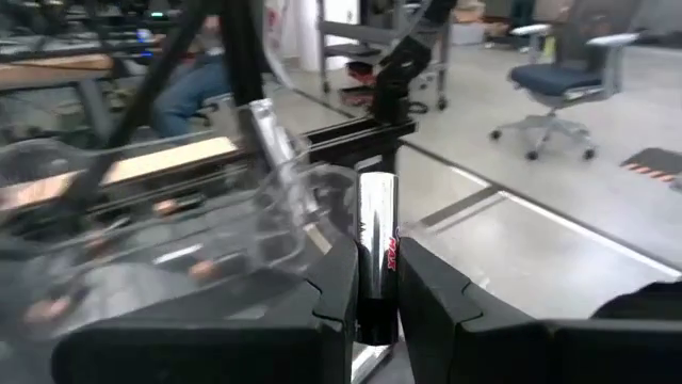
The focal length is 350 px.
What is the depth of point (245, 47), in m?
0.396
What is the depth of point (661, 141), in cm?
231.7
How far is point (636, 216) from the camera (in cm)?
163.3
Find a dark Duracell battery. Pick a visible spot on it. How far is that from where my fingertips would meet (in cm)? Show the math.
Where the fingertips would meet: at (376, 258), depth ~ 11.0 cm
Dark Duracell battery: at (377, 191), depth ~ 10.4 cm
Forward = object depth - fingertip depth = 10.4 - 11.0 = -0.6 cm
Right of the fingertips ~ 0.0 cm
Down from the fingertips ~ -2.1 cm
Distance = sqrt(forward**2 + right**2 + down**2) = sqrt((-0.6)**2 + 0.0**2 + (-2.1)**2) = 2.2 cm
